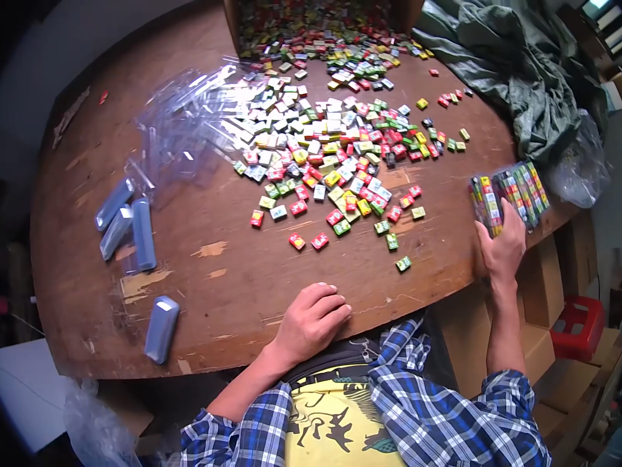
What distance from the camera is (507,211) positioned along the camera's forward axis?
0.31m

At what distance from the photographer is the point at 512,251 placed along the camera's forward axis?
29.4cm

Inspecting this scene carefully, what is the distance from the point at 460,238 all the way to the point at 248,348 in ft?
1.47

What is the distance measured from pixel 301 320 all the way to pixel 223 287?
157mm

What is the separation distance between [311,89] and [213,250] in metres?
0.37

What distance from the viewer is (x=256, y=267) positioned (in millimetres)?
400

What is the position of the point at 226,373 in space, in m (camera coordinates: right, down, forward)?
(-0.205, 0.325, 0.472)

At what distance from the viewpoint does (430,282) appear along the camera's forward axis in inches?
15.63

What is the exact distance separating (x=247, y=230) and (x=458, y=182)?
16.64 inches

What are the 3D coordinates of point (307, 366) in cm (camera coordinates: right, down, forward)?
(-1.0, 21.1, 33.9)

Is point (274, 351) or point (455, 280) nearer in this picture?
point (274, 351)

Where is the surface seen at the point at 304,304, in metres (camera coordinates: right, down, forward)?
(-0.011, 0.104, 0.345)

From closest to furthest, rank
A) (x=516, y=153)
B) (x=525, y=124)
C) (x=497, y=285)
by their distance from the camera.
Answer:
(x=497, y=285), (x=525, y=124), (x=516, y=153)

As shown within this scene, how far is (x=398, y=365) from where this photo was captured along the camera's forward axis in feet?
1.09

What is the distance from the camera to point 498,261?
0.31 meters

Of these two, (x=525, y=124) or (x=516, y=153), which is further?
(x=516, y=153)

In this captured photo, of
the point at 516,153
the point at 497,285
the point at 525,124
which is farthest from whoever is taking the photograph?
the point at 516,153

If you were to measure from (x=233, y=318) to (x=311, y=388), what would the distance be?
18.2 centimetres

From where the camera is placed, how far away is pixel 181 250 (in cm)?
39.9

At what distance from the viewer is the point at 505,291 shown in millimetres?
295

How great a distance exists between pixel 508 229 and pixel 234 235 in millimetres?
475

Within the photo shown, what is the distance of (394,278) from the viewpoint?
1.305 ft
